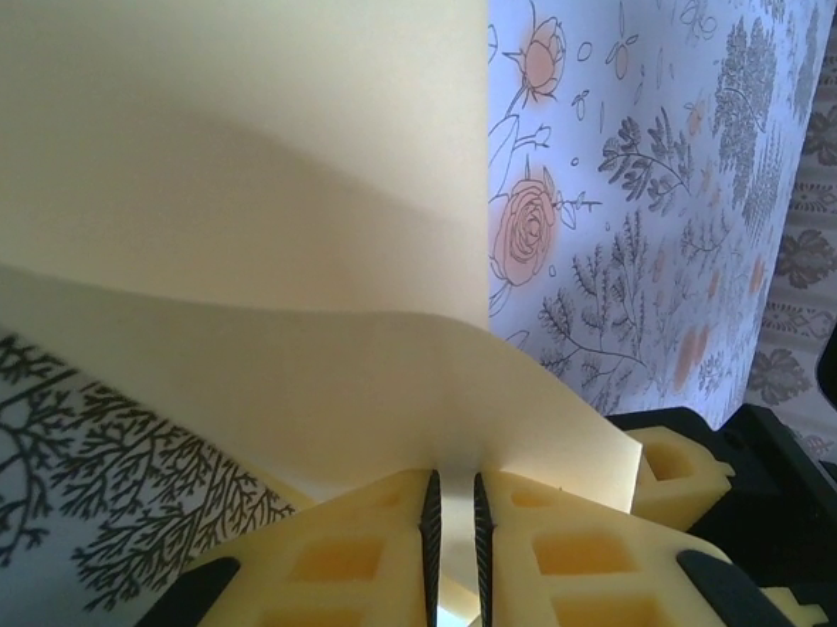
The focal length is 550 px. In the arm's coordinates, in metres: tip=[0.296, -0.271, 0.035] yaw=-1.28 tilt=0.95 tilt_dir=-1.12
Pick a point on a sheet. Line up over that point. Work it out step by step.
Sheet: at (244, 166)
Where the gripper would land: (458, 495)
Offset right in the image ~ -0.023 m
Offset up in the image ~ 0.056 m
Image right, in the arm's axes = (cos(yaw), sin(yaw)) = (cos(-1.28), sin(-1.28)) = (0.287, -0.958)
Image up, in the arm's axes = (-sin(yaw), cos(yaw)) = (0.958, 0.287)
Move = offset right * image right + offset up * image up = -0.023 * (0.287, -0.958) + 0.056 * (0.958, 0.287) = (0.047, 0.038) m
New position = tip + move = (0.296, -0.271) + (0.047, 0.038) = (0.343, -0.233) m
Distance to move = sqrt(0.047**2 + 0.038**2) = 0.060 m
Lined up to begin with (within 0.02 m)? 0.060 >= 0.02, so no
